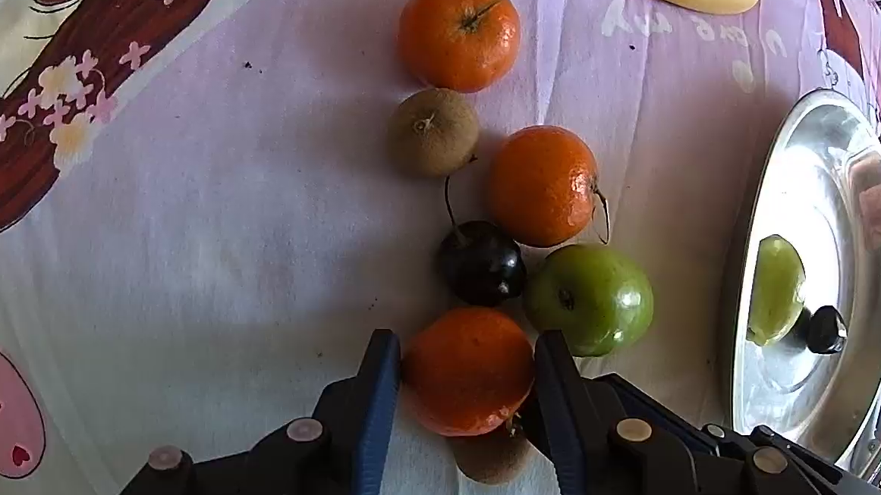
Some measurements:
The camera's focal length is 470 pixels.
Could you tell me the width of the kiwi at (433, 126)?
Answer: 2.6 centimeters.
From this vantage point, how far off is the orange at (458, 30)?
Answer: 12.2 centimeters.
